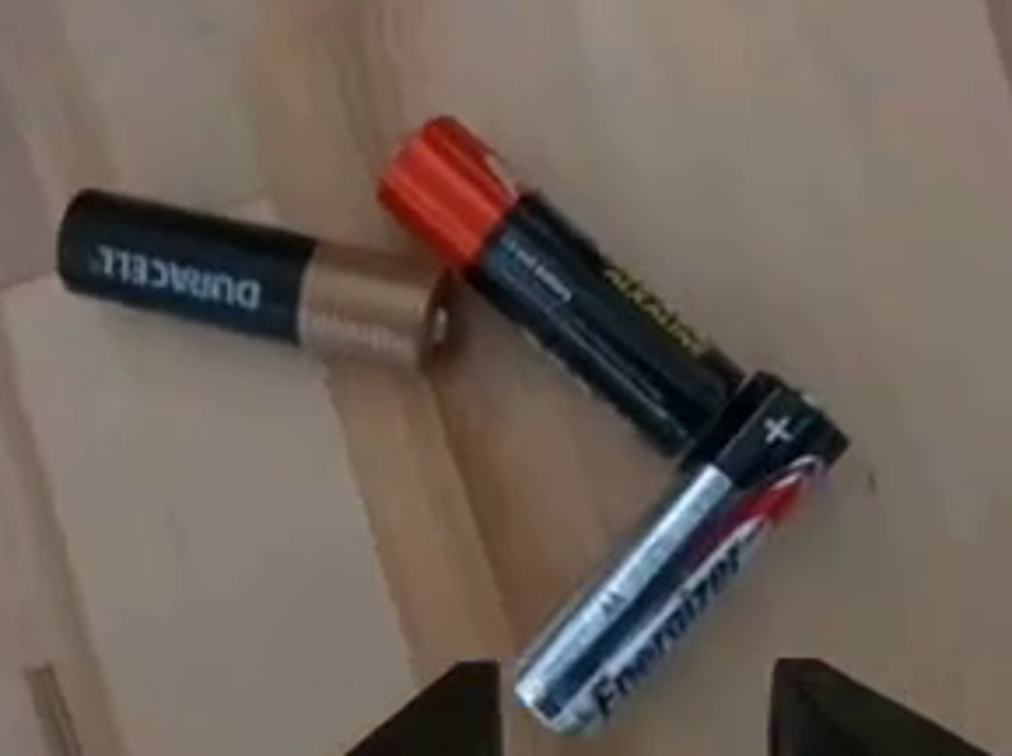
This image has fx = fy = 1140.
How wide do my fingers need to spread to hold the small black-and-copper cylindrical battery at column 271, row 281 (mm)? about 12 mm
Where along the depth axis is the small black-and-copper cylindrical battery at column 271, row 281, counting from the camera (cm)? about 13.6 cm
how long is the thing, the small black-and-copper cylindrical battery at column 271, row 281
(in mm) about 49 mm
